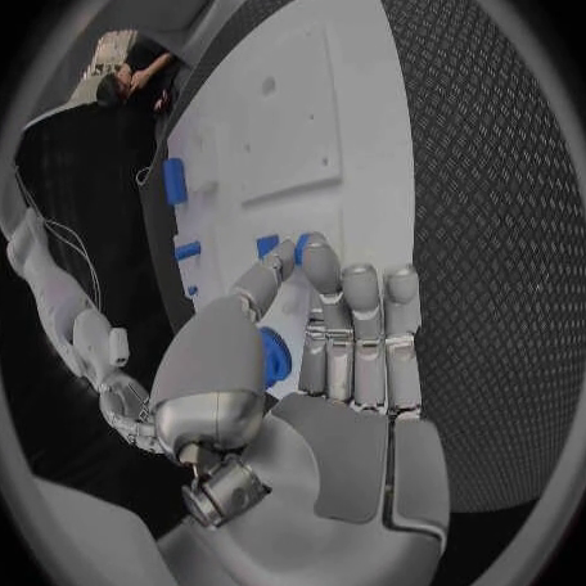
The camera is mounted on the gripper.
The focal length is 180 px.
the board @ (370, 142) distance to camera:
3.7 in
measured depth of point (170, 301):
19.2 in
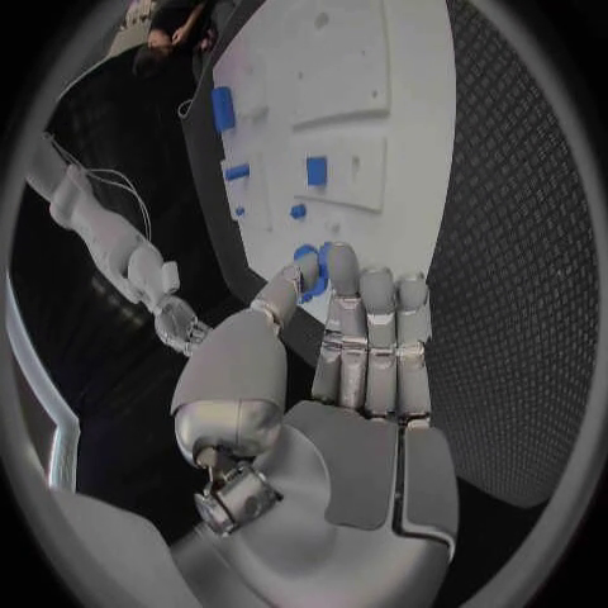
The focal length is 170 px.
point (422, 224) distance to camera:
4.5 in
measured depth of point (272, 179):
8.5 in
